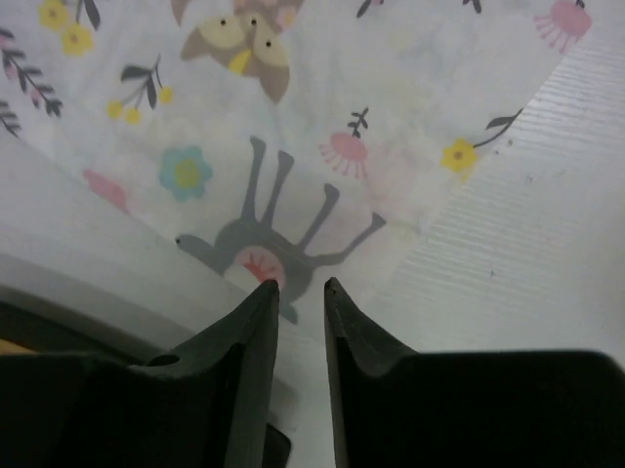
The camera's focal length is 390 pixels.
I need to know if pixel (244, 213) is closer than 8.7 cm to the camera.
no
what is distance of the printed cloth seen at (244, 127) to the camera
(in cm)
17.2 cm
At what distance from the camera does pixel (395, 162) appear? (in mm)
169 mm
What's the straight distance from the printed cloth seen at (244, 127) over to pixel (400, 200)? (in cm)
7.7 cm
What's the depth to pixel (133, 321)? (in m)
0.200 m
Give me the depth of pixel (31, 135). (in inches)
7.2 in
